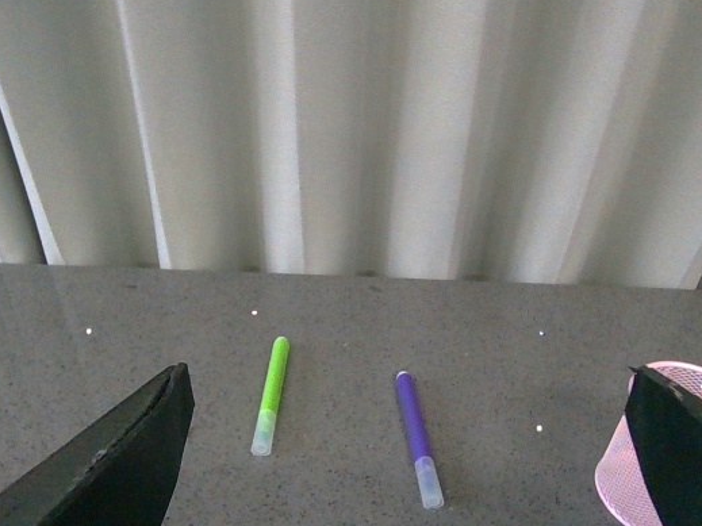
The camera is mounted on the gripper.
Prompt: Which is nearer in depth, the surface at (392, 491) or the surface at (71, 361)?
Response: the surface at (392, 491)

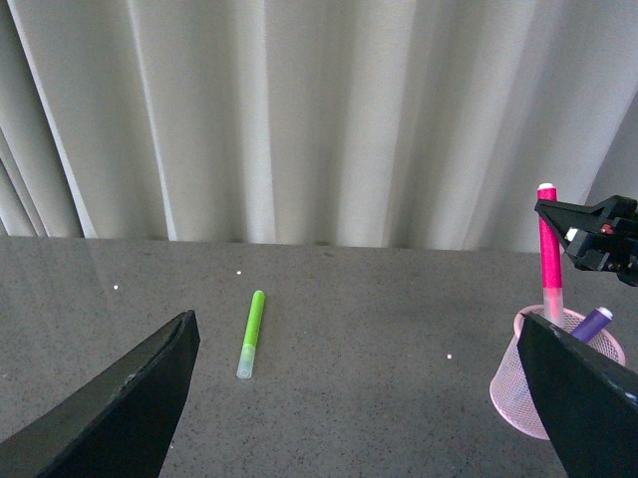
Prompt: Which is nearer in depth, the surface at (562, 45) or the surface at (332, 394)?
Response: the surface at (332, 394)

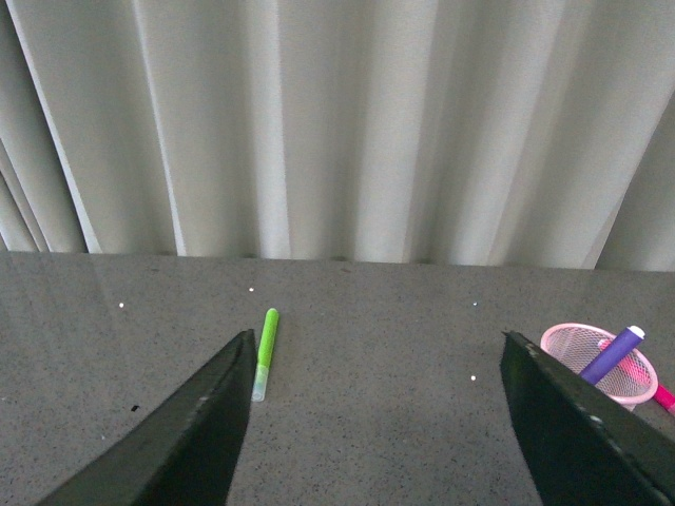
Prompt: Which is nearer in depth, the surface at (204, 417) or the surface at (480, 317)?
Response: the surface at (204, 417)

